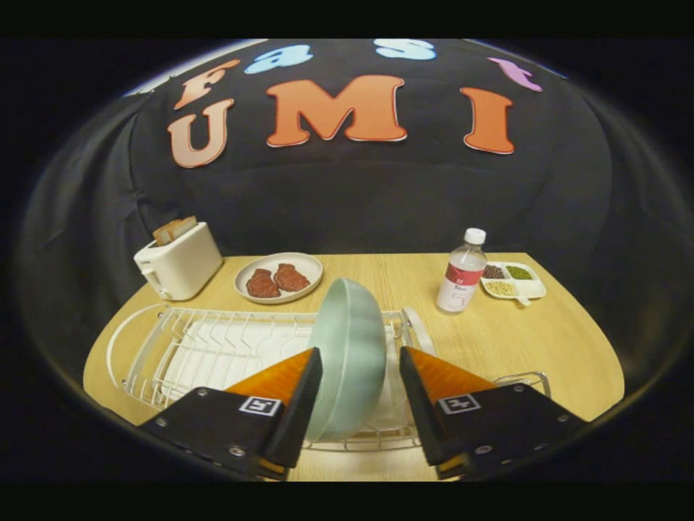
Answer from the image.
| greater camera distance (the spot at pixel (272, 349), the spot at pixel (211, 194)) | The spot at pixel (211, 194) |
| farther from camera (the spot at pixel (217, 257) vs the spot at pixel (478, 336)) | The spot at pixel (217, 257) |
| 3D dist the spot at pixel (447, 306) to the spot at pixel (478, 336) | 8.2 centimeters |
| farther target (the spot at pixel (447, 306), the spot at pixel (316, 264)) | The spot at pixel (316, 264) |
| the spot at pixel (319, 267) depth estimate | 51.9 centimeters |
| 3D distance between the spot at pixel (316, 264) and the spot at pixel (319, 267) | 1.5 centimeters |
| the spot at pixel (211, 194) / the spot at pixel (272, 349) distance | 60.0 centimeters |
